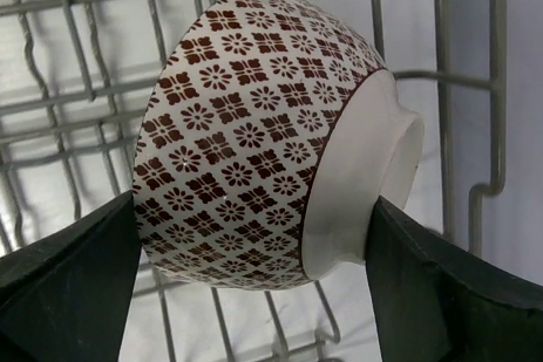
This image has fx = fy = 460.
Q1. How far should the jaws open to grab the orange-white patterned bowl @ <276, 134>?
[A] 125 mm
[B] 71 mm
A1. [B]

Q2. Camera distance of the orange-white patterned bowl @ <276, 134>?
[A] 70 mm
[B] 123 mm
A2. [B]

